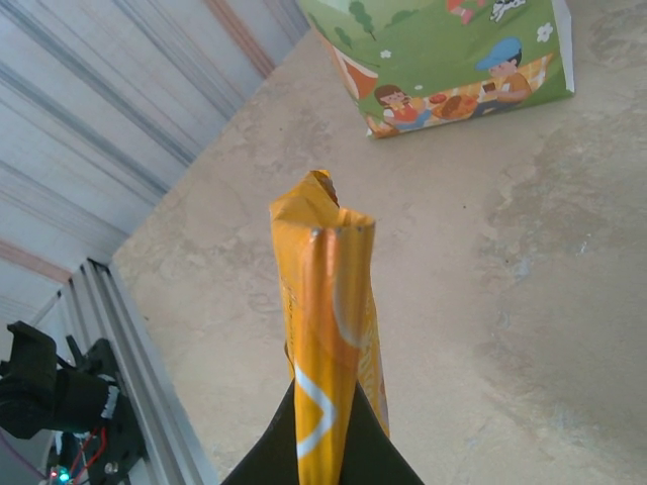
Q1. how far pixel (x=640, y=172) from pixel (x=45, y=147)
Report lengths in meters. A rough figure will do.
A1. ~0.73 meters.

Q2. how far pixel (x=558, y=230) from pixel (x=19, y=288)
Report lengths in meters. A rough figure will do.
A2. ~0.78 meters.

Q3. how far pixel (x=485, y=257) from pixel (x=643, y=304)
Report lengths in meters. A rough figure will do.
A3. ~0.11 meters.

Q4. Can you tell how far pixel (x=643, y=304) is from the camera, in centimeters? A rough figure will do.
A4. ~25 centimeters.

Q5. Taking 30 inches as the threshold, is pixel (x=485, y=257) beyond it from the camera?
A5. No.

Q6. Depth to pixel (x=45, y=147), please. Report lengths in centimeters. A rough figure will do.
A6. ~60 centimeters.

